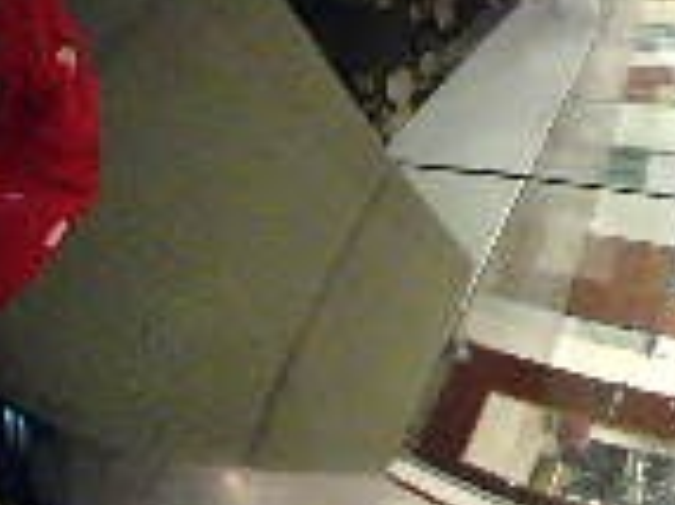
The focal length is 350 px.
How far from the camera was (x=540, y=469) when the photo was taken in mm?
1468

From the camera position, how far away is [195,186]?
22.84 inches

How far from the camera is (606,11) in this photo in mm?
3043

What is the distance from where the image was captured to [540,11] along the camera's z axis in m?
3.753

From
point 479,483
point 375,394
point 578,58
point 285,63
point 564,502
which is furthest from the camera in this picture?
point 578,58

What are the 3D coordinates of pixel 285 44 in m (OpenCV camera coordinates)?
(-0.119, -0.349, 0.604)

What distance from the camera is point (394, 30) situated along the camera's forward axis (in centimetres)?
473.7

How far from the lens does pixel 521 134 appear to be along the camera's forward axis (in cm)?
259.5

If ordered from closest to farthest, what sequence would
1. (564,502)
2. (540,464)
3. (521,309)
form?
(564,502) < (540,464) < (521,309)

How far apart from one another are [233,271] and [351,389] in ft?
1.426

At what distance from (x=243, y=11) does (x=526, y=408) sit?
2026 mm

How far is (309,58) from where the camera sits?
639 mm

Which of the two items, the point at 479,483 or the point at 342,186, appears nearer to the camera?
the point at 342,186

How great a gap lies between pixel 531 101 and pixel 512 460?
2.942 m

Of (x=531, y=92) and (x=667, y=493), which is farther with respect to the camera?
(x=531, y=92)

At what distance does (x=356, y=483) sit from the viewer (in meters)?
1.679

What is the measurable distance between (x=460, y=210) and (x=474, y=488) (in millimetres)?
1880

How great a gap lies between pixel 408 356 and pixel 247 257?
584 mm

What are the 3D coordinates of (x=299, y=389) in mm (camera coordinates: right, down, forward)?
(-96, 286, 787)

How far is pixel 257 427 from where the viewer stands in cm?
72.6

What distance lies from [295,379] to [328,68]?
616 millimetres

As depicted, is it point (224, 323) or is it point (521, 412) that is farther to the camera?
point (521, 412)

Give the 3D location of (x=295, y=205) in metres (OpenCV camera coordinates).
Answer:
(-0.081, -0.085, 0.701)
